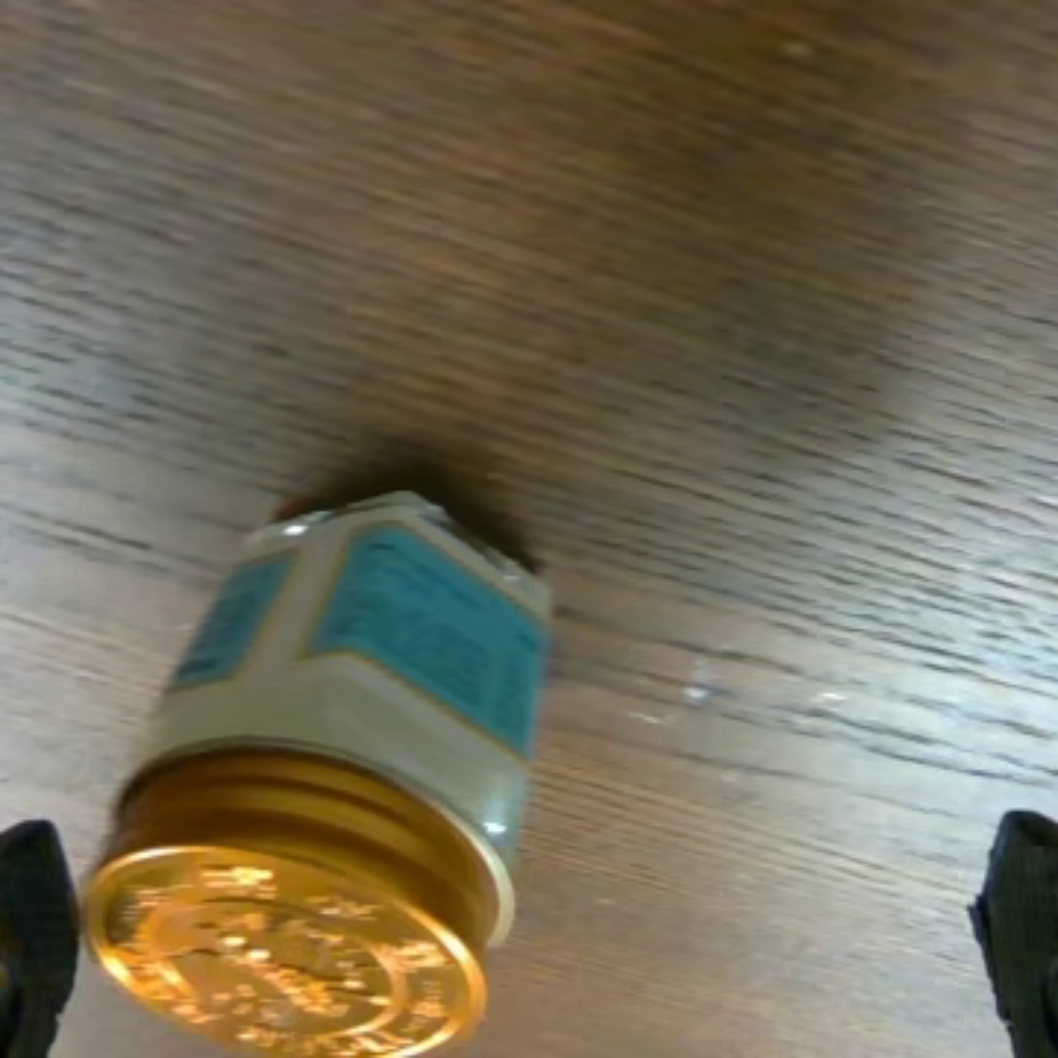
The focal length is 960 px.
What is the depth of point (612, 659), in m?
0.132
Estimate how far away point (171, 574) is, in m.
0.132
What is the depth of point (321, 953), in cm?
8.7
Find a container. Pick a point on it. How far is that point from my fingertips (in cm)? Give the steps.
Where the fingertips would meet: pixel (528, 869), depth ~ 9.5 cm
Container: pixel (295, 894), depth ~ 8.2 cm
Forward = object depth - fingertip depth = 8.2 - 9.5 = -1.3 cm
Right of the fingertips ~ -2.0 cm
Down from the fingertips ~ -0.2 cm
Total distance = sqrt(forward**2 + right**2 + down**2) = sqrt((-1.3)**2 + (-2.0)**2 + (-0.2)**2) = 2.4 cm
